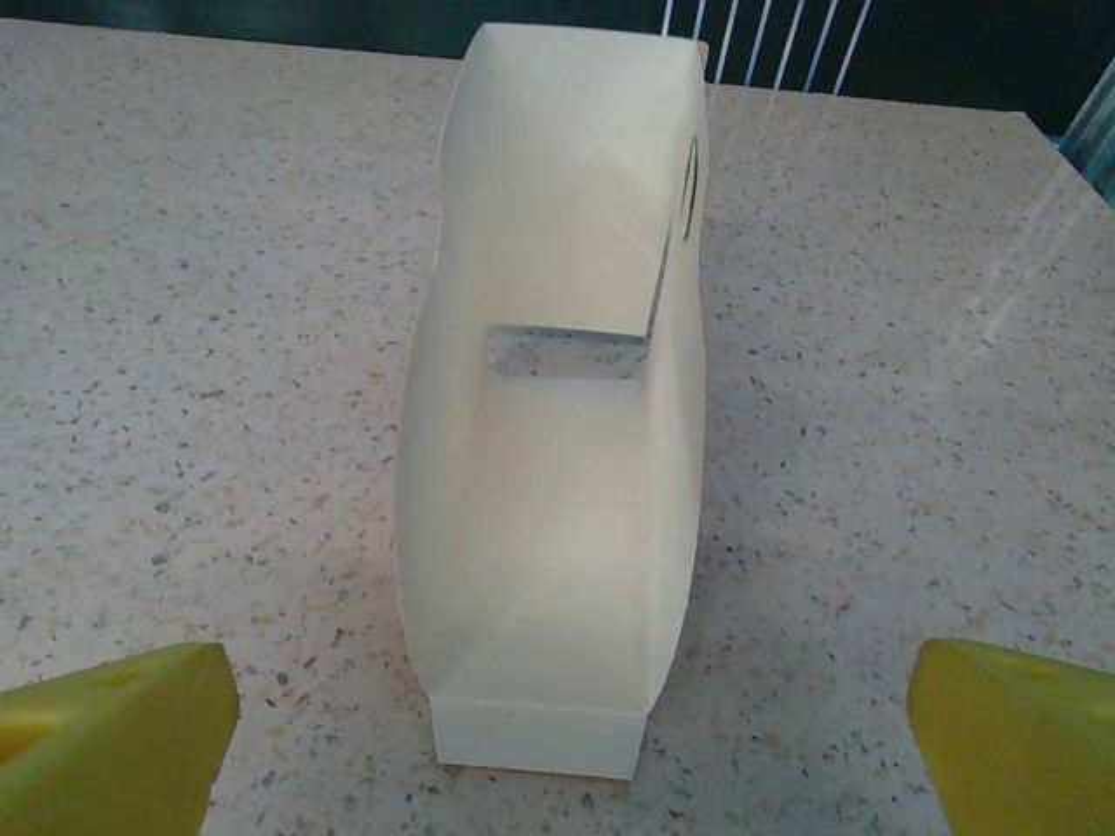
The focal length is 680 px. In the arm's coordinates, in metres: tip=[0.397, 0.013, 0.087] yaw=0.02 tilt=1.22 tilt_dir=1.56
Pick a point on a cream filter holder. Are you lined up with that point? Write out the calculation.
Cream filter holder: at (558, 401)
Going straight down, the gripper lands at: (538, 820)
Error right in the picture ≈ 0.003 m
Error up in the picture ≈ 0.123 m
Picture right, in the arm's axes = (cos(yaw), sin(yaw)) = (cos(0.02), sin(0.02)) = (1.000, 0.020)
Picture up, in the arm's axes = (-sin(yaw), cos(yaw)) = (-0.020, 1.000)
Move = error right * picture right + error up * picture up = 0.003 * (1.000, 0.020) + 0.123 * (-0.020, 1.000) = (0.001, 0.123) m
New position = tip + move = (0.397, 0.013) + (0.001, 0.123) = (0.398, 0.136) m
Distance to move = sqrt(0.001^2 + 0.123^2) = 0.123 m
Lined up (within 0.02 m)? 0.123 >= 0.02, so no
